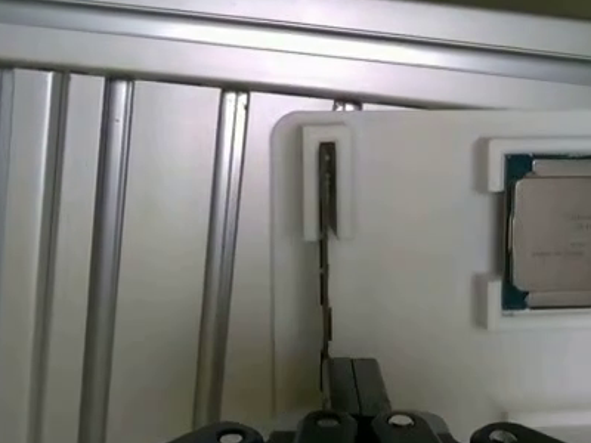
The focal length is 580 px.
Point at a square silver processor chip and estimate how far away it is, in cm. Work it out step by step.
Position in the image: (574, 222)
Edges: (574, 177), (574, 303)
Apparent span = 303 - 177 = 126 px
Physical span ≈ 4.2 cm
Distance from the camera = focal length · physical span / apparent span = 580 · 4.2 / 126 = 19.3 cm
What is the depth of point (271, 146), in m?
0.202
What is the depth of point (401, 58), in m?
0.206
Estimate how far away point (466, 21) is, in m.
0.206
